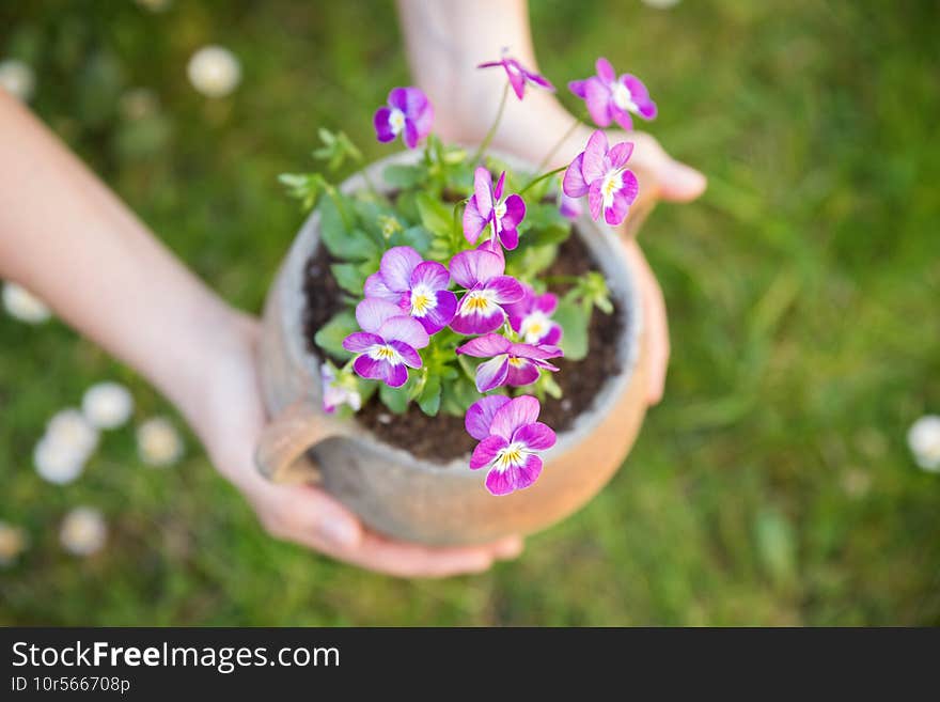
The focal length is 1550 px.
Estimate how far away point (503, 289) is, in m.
0.472
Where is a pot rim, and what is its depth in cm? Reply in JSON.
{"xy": [398, 455], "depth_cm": 55.3}
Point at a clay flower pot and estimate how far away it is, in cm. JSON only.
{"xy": [424, 482], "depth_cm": 56.1}
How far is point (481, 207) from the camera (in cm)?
47.5
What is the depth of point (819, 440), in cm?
83.1
